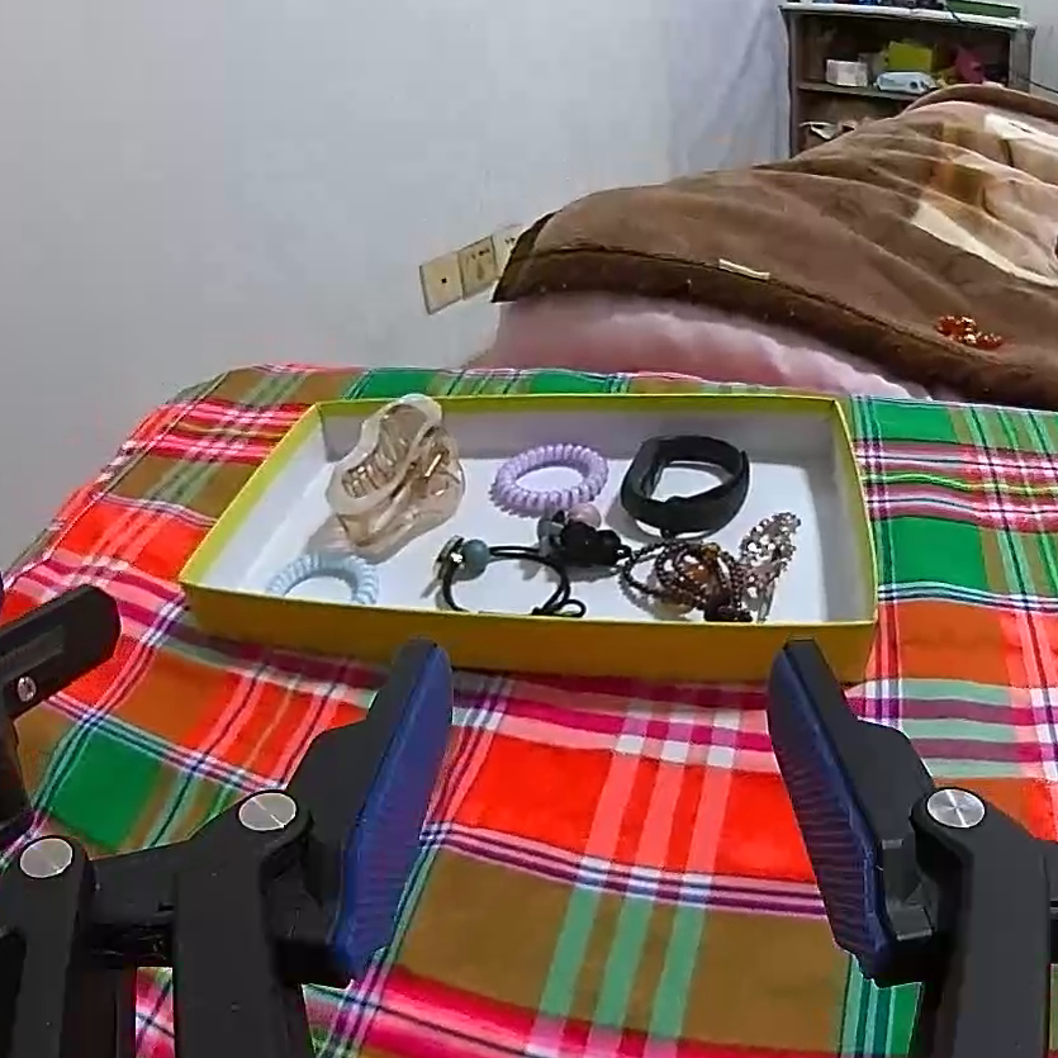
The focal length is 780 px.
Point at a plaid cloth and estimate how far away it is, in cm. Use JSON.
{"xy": [612, 1034], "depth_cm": 17.1}
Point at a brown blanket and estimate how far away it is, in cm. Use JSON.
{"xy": [936, 210], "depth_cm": 70.8}
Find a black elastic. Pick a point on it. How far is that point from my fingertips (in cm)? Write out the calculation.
Where the fingertips would meet: at (610, 679), depth ≈ 12.9 cm
Black elastic: at (683, 513), depth ≈ 33.2 cm
Forward = object depth - fingertip depth = 33.2 - 12.9 = 20.3 cm
Right of the fingertips ≈ 3.3 cm
Down from the fingertips ≈ -1.5 cm
Straight-line distance = sqrt(forward^2 + right^2 + down^2) = sqrt(20.3^2 + 3.3^2 + (-1.5)^2) = 20.6 cm
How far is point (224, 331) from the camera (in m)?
1.019
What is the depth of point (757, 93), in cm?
204.2
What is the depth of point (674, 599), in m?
0.302
